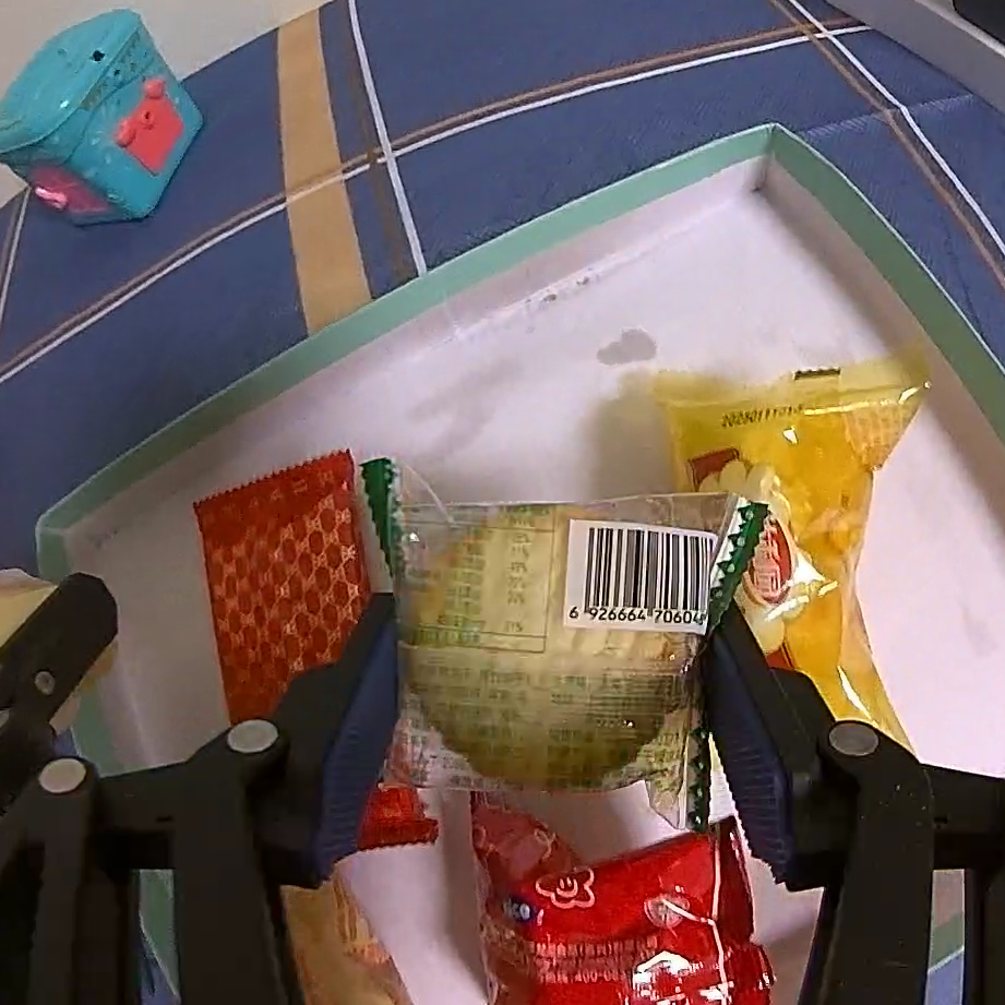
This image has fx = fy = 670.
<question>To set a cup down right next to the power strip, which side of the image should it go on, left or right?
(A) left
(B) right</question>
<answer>B</answer>
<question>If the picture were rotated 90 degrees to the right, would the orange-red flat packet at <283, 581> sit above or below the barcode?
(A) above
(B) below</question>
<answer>A</answer>
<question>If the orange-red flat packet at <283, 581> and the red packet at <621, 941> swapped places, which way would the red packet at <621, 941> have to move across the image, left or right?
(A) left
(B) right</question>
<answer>A</answer>
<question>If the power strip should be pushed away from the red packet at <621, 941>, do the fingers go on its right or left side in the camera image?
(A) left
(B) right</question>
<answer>A</answer>
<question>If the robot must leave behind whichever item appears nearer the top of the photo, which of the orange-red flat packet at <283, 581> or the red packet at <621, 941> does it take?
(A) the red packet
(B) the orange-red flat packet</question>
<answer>A</answer>
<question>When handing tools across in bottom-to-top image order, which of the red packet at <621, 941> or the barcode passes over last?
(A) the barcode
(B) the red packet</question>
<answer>A</answer>
